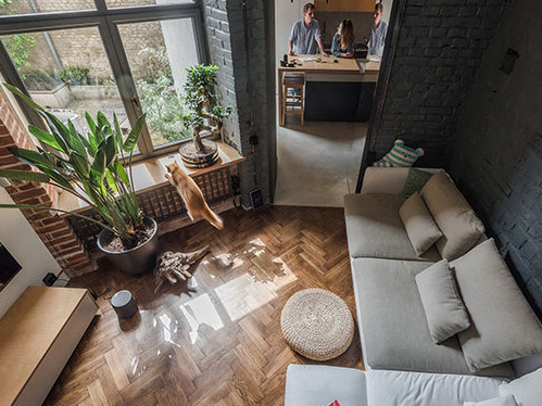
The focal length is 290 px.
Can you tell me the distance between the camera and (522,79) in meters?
2.12

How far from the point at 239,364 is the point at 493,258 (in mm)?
1870

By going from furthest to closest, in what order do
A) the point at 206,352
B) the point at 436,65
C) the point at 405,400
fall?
the point at 436,65 > the point at 206,352 > the point at 405,400

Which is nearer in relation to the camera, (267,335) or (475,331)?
(475,331)

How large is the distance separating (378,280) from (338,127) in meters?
3.59

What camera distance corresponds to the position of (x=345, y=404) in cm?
164

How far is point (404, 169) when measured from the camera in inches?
113

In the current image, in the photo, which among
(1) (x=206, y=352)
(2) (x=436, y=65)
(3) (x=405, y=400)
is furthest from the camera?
(2) (x=436, y=65)

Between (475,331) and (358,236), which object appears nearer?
(475,331)

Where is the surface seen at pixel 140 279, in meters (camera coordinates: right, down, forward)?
(-1.25, 0.73, 2.74)

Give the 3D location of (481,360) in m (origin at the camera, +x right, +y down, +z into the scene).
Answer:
(1.20, 0.90, 1.69)

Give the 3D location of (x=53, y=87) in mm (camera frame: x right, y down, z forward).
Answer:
(-1925, -1019, 2549)

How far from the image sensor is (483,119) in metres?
2.54

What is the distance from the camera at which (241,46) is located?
2.54m

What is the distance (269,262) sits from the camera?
2893 millimetres

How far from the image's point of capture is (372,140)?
3.09m

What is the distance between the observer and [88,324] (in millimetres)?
2309

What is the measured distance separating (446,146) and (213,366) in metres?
2.99

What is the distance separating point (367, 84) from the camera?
4896 mm

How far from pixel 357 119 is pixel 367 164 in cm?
236

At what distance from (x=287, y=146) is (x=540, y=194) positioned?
326cm

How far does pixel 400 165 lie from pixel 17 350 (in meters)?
3.43
